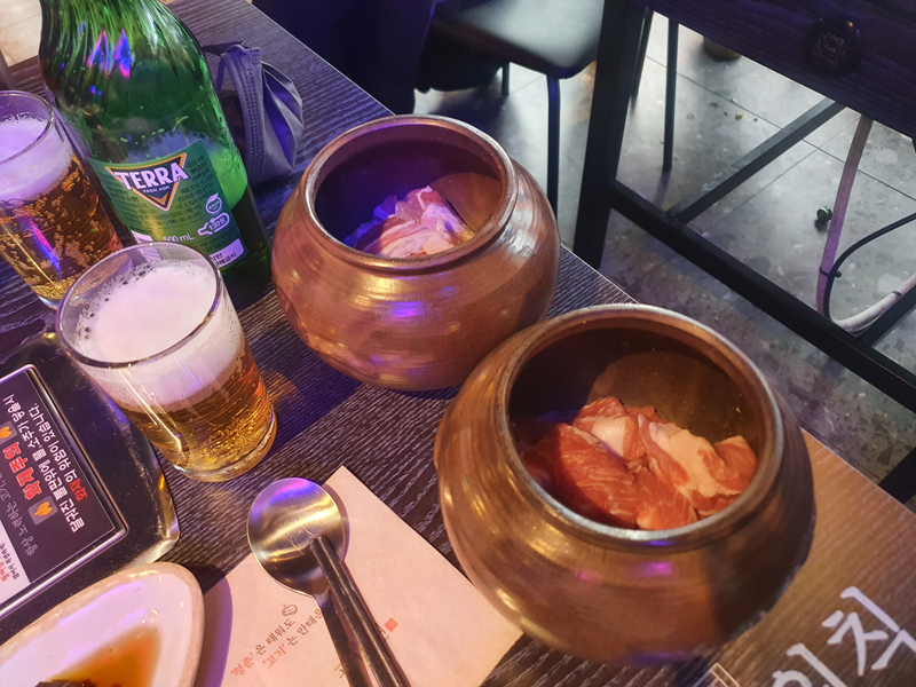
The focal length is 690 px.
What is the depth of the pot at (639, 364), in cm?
30.6
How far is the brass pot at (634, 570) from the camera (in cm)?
30.6
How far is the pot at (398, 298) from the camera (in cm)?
38.8
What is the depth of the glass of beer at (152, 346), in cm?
33.3
